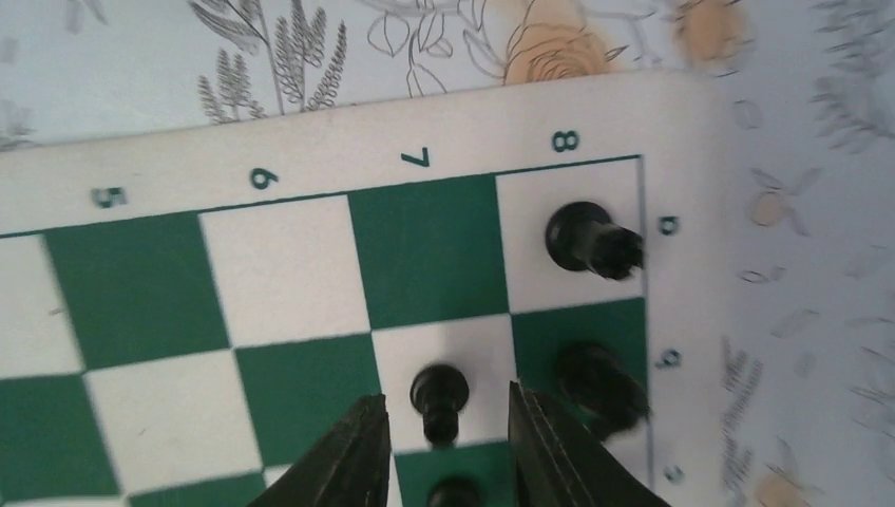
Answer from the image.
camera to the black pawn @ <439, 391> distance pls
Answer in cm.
Roughly 11.8 cm.
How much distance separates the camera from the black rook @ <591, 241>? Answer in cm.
Close to 9.4 cm.
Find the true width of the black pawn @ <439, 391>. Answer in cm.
Around 1.4 cm, I'd say.
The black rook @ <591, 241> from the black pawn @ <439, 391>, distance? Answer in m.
0.055 m
